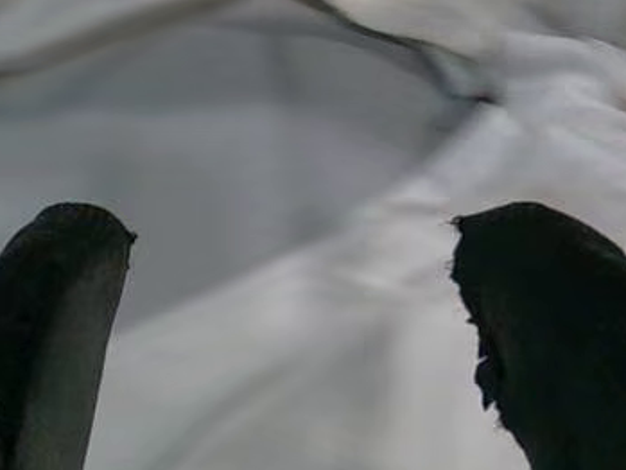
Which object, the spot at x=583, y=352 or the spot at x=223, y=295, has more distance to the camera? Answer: That's the spot at x=223, y=295.
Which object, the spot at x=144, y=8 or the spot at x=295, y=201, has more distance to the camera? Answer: That's the spot at x=144, y=8.
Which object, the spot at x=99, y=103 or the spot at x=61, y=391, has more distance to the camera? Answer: That's the spot at x=99, y=103.
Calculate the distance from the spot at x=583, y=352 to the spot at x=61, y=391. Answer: Estimated: 5.2cm.
